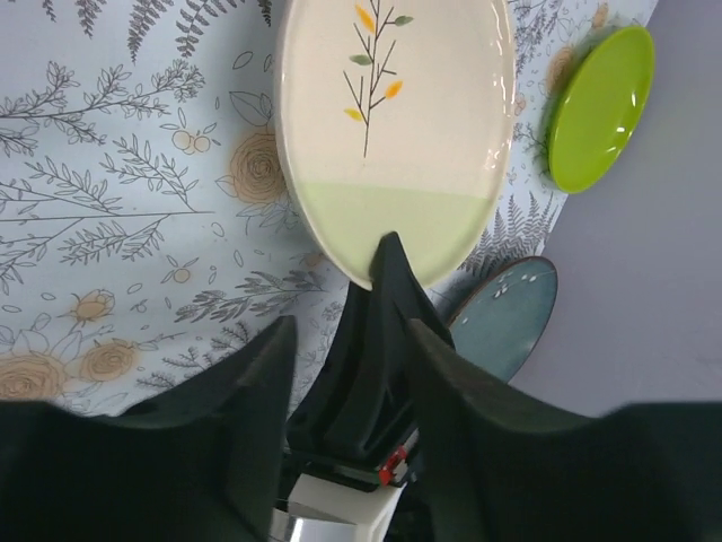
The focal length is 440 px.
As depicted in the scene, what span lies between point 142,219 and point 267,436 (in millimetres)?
161

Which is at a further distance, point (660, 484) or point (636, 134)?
point (636, 134)

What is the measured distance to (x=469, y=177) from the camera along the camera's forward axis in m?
0.306

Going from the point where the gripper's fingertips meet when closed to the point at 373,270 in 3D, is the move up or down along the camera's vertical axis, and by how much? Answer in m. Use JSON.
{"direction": "up", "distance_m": 0.021}

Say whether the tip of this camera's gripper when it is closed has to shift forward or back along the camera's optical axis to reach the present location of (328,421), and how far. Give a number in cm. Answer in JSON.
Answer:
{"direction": "forward", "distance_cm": 7.0}

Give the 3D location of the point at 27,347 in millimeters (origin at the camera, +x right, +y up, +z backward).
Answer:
(-164, -36, -221)

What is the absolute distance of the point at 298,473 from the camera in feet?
0.723

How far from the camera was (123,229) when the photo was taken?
8.74 inches

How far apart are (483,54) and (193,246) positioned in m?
0.221

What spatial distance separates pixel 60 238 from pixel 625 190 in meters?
0.517

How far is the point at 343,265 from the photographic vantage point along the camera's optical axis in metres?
0.227

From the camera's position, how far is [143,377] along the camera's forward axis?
271mm

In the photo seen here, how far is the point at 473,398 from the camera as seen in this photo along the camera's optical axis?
0.081 meters

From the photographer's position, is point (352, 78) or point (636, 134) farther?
point (636, 134)

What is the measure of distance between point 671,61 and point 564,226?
190mm

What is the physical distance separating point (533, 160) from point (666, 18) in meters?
0.207

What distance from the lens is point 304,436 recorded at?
0.703 ft

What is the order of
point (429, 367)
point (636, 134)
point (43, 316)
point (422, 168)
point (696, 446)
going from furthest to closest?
point (636, 134), point (422, 168), point (43, 316), point (429, 367), point (696, 446)

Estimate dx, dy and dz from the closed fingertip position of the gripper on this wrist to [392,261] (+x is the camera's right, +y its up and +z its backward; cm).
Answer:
(2.3, 2.5, -9.5)

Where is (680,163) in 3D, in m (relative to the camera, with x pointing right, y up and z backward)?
(0.329, 0.112, -0.437)

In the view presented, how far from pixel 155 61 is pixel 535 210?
0.382 m

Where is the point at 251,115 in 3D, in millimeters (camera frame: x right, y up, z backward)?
(-54, 84, -234)

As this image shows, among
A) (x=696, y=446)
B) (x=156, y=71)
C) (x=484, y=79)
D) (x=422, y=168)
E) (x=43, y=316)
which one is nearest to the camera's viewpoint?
(x=696, y=446)

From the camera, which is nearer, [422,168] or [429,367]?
[429,367]

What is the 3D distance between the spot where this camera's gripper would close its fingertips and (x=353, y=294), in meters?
0.099

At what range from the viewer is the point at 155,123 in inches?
8.18

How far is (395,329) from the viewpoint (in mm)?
235
